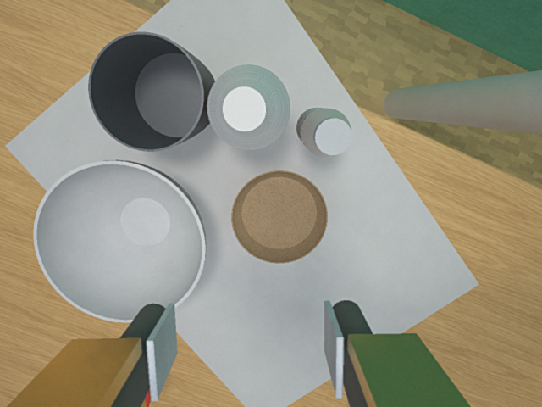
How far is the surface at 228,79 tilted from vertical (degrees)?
31
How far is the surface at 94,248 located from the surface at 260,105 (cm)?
29.7
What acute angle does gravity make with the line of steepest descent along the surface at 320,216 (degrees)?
29
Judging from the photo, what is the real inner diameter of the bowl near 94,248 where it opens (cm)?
16.6
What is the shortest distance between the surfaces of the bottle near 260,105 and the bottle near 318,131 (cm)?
1.6
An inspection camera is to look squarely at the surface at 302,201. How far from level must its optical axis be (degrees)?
90
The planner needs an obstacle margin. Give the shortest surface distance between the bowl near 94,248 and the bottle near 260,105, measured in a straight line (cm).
7.0
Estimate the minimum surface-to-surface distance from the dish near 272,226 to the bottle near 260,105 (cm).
3.6
